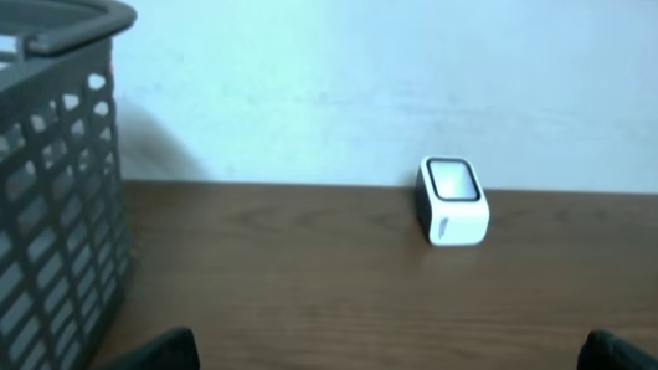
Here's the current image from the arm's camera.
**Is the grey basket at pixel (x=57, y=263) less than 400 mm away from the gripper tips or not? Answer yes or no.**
yes

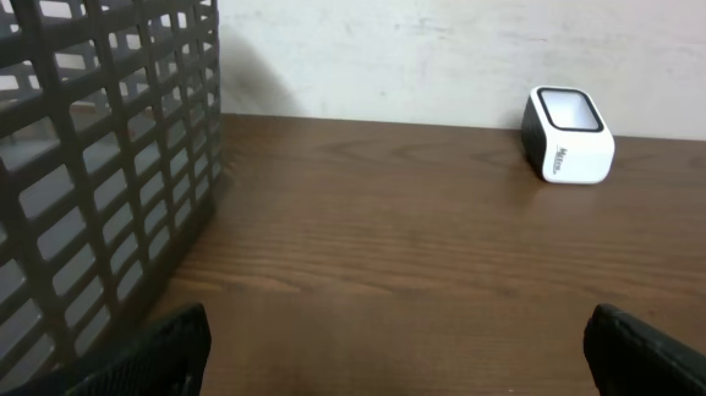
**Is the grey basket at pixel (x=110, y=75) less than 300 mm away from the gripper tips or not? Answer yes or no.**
yes

